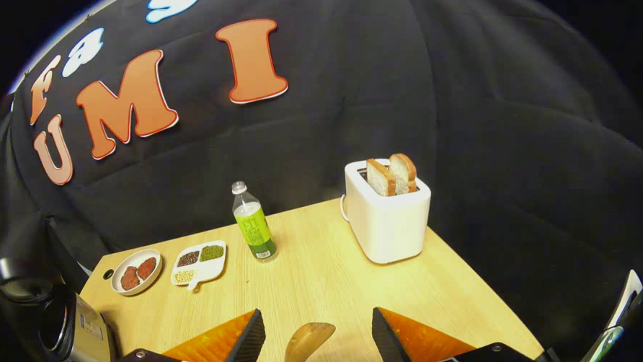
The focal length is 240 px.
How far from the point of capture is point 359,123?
2.217 feet

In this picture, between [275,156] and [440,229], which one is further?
[440,229]

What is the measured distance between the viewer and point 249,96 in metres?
0.577

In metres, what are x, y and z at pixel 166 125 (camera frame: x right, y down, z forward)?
(-0.438, -0.201, 0.540)

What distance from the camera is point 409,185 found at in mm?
396

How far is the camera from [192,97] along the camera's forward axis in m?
0.532

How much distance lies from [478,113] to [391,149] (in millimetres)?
327

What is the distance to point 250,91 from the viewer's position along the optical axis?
57.1 cm

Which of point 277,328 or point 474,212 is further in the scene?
point 474,212

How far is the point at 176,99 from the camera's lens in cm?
52.0

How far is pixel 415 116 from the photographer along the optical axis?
2.284 feet

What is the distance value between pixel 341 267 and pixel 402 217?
0.587 ft

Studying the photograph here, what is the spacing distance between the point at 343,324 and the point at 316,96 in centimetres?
62.4

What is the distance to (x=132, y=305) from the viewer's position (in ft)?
1.177

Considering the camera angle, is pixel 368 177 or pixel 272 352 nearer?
pixel 272 352

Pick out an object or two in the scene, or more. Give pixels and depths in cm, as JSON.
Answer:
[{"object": "boxy white toaster", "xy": [387, 215], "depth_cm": 38.3}, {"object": "green bottle", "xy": [252, 221], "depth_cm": 45.5}]

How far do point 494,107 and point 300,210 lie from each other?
2.322 feet

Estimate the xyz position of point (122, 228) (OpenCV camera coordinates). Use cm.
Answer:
(-75.4, 16.7, 61.5)
